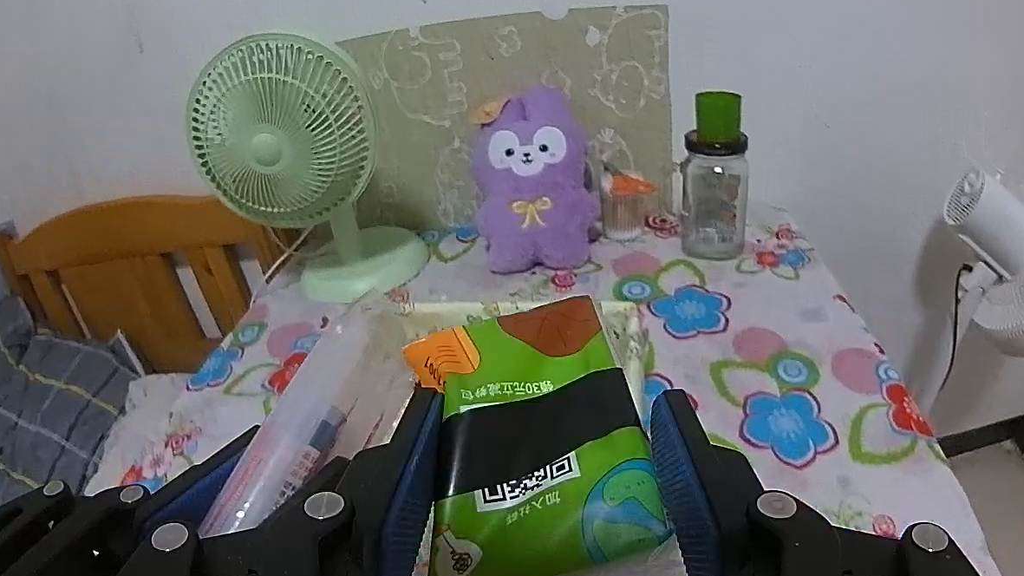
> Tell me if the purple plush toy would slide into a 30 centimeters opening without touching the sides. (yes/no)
Yes.
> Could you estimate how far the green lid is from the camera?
52.5 centimeters.
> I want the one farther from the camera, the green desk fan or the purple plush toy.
The purple plush toy.
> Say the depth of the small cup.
63.1 centimeters.
